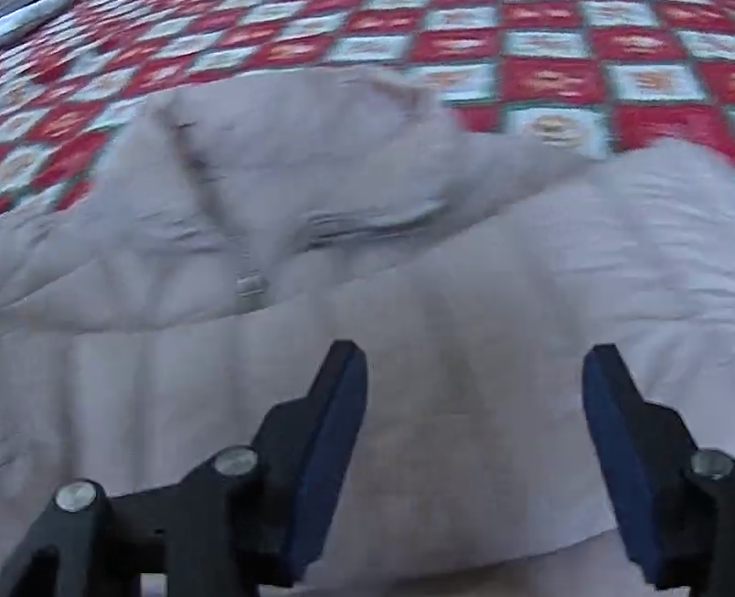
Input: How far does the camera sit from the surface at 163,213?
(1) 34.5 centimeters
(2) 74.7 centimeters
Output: 1
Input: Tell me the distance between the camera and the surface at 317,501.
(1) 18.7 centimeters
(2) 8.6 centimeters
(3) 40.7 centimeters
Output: 2
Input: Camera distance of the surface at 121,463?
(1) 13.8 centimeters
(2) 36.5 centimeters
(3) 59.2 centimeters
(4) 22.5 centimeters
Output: 4
